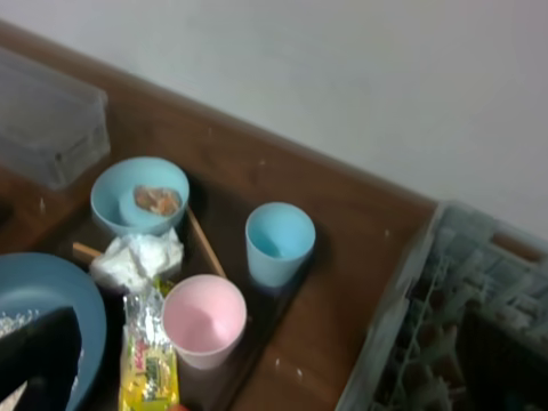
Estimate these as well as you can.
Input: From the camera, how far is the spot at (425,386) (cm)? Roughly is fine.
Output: Approximately 39 cm.
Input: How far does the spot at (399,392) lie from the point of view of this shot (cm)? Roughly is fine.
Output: The depth is 38 cm.
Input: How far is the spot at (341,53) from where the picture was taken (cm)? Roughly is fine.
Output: Somewhere near 50 cm.
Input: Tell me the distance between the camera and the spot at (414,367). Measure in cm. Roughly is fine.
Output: Approximately 40 cm.
